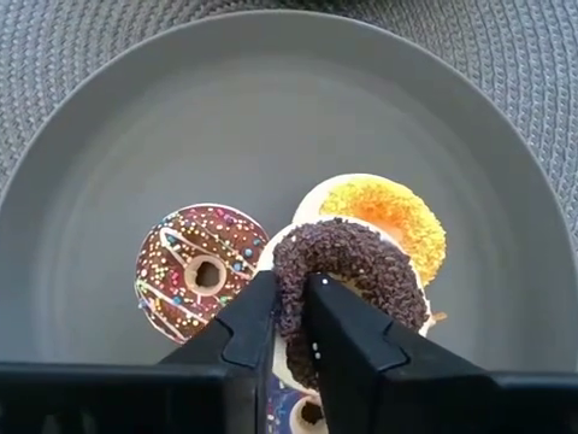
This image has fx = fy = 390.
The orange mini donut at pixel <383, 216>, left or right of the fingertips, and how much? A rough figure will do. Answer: Right 0.04 m.
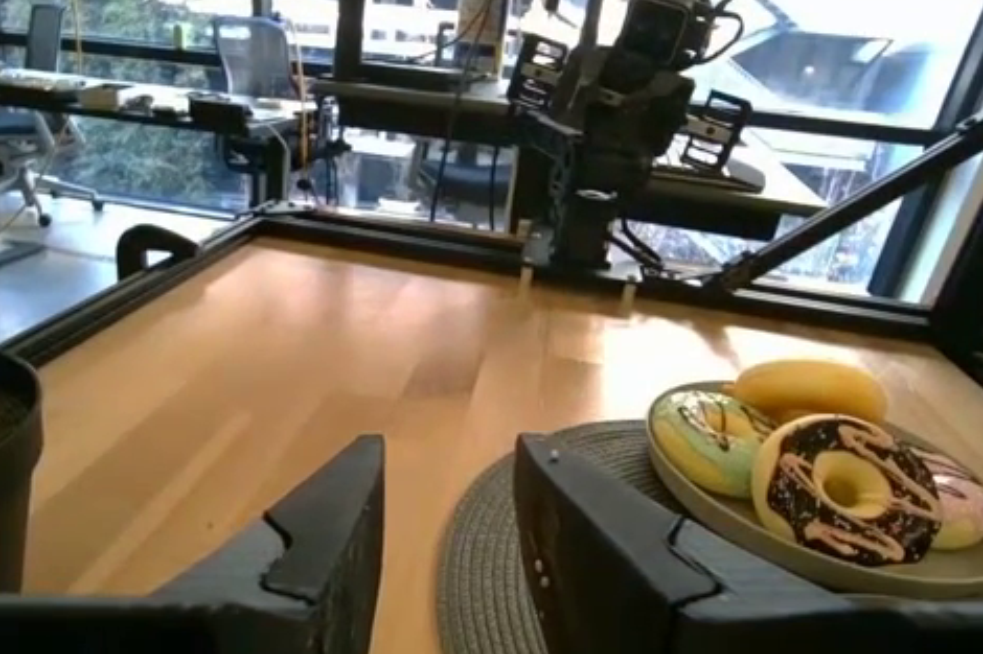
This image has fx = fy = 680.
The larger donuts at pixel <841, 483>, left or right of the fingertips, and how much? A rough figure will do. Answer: Right 0.22 m.
